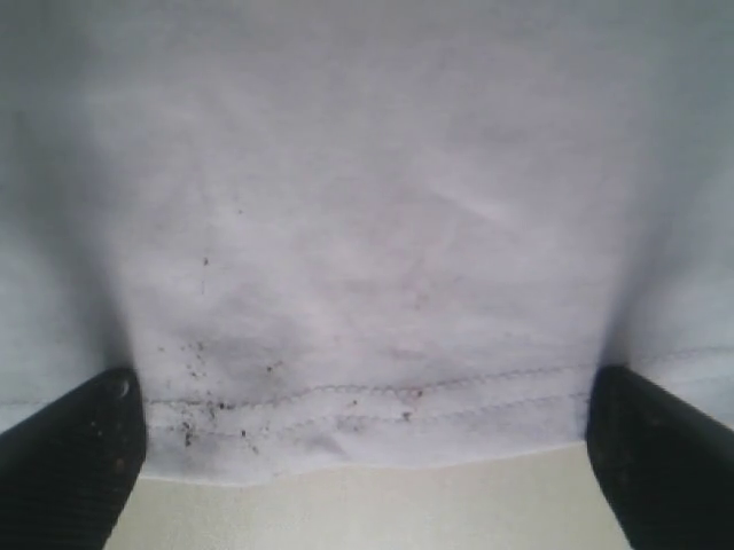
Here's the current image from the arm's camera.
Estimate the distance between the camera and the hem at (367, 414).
around 11.9 cm
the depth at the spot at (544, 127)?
around 10.4 cm
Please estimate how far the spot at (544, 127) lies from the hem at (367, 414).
around 6.7 cm
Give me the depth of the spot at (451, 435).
around 12.1 cm
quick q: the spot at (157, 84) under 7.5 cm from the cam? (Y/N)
N
